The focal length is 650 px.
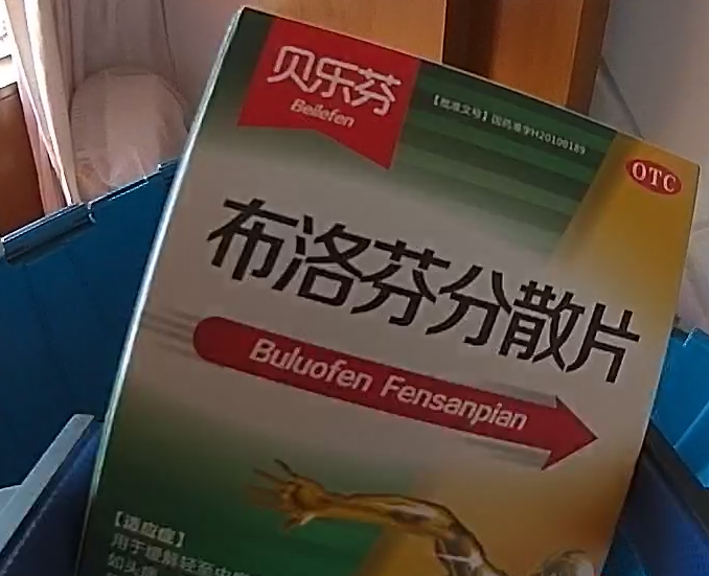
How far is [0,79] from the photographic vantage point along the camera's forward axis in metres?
1.211

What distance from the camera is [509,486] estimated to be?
0.096m

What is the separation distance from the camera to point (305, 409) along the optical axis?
93mm

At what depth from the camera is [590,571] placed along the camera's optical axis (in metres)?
0.096

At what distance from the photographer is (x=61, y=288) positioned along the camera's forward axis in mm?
383

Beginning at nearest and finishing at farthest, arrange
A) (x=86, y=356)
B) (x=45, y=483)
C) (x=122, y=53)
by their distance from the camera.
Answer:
(x=45, y=483) < (x=86, y=356) < (x=122, y=53)

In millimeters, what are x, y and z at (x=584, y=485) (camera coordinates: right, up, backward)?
(37, -33, -97)

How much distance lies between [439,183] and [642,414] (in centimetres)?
5.2

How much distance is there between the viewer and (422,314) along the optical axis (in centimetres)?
9.6

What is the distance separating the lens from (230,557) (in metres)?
0.090

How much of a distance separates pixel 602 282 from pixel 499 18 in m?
0.556

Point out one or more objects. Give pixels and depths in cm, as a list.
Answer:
- medicine box (380, 446): 9.4 cm

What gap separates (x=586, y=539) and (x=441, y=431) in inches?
1.29

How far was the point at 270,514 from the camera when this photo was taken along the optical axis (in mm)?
91

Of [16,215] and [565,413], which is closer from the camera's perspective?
[565,413]

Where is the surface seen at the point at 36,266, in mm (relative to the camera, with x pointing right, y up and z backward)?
(-197, 11, -365)

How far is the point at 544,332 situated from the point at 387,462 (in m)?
0.032

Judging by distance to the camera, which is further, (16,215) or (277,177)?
(16,215)
